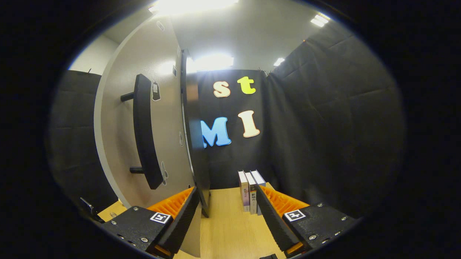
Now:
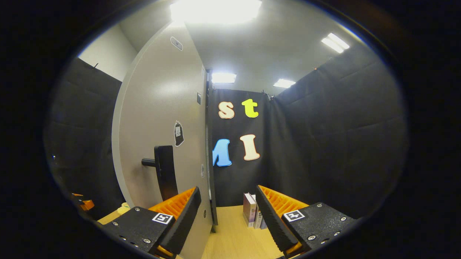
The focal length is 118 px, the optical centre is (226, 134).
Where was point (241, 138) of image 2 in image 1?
[238, 115]
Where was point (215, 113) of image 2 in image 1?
[211, 92]
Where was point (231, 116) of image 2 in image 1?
[226, 94]
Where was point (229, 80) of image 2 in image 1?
[225, 62]
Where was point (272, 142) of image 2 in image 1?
[272, 117]
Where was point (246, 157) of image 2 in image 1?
[245, 134]
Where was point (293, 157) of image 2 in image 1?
[295, 130]
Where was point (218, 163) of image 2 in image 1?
[217, 142]
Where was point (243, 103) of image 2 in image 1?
[238, 81]
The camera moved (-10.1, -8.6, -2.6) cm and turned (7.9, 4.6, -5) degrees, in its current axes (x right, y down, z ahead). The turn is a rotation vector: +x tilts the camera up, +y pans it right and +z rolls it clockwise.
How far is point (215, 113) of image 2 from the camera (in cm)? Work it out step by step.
Match in image 1: (211, 92)
Lens distortion: too large to triangulate
Depth by eye ≈ 117.1 cm
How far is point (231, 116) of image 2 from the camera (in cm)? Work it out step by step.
Match in image 1: (226, 94)
Lens distortion: too large to triangulate
Depth by eye ≈ 119.0 cm
